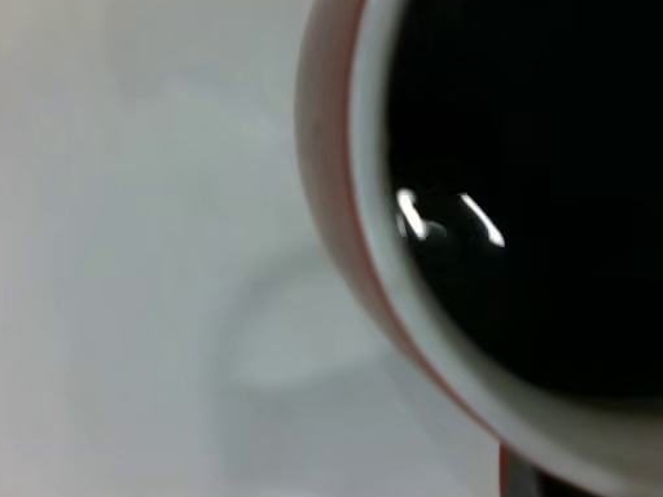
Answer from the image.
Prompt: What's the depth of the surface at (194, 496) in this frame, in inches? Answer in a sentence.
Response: From where the picture was taken, the surface at (194, 496) is about 7.7 inches away.

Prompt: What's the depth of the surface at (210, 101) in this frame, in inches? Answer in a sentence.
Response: From where the picture was taken, the surface at (210, 101) is about 7.1 inches away.

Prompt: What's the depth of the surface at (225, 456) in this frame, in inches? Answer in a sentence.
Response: From where the picture was taken, the surface at (225, 456) is about 7.6 inches away.

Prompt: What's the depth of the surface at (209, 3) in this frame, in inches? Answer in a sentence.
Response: From where the picture was taken, the surface at (209, 3) is about 6.9 inches away.

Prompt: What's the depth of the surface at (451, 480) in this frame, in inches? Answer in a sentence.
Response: From where the picture was taken, the surface at (451, 480) is about 7.7 inches away.

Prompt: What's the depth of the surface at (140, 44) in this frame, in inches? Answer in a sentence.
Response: From where the picture was taken, the surface at (140, 44) is about 7.0 inches away.

